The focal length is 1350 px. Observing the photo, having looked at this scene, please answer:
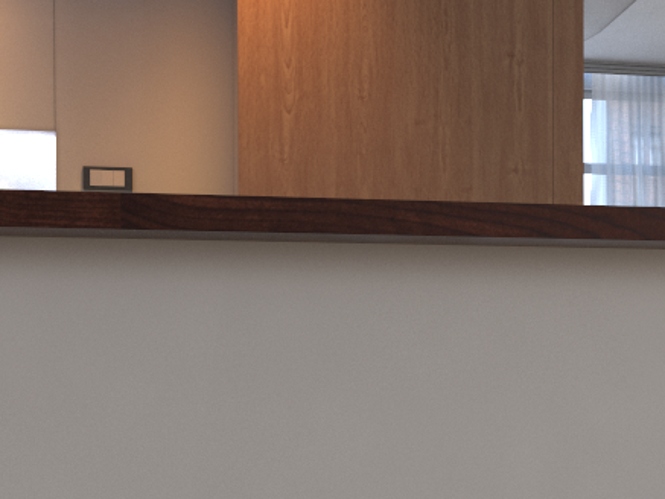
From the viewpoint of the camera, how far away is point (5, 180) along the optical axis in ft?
16.0

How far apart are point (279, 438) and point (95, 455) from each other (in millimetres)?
261

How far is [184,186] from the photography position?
4.69 metres

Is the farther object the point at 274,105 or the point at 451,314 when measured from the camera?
the point at 274,105

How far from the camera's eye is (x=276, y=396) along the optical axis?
6.58ft

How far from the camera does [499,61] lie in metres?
4.27

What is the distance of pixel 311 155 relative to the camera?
13.7 ft

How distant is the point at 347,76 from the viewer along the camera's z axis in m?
4.21

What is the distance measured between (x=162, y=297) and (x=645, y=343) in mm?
739

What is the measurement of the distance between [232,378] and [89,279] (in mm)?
245

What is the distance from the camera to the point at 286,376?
2.01 m

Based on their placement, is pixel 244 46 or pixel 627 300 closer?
pixel 627 300

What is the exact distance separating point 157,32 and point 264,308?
113 inches

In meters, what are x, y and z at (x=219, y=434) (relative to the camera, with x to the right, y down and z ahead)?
(-0.16, 0.27, 1.99)

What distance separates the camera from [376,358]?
6.65 feet

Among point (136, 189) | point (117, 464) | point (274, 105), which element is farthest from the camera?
point (136, 189)

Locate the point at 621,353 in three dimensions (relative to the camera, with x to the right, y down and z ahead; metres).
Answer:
(0.45, 0.16, 2.06)

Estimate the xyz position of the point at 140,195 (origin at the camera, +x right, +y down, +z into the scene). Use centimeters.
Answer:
(-26, -7, 190)

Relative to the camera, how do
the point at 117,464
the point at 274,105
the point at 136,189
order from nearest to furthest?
the point at 117,464, the point at 274,105, the point at 136,189

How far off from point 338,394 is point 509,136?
2.37 metres

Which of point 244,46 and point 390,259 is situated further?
point 244,46

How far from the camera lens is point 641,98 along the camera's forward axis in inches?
543

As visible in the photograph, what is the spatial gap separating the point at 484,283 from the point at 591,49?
38.1 ft
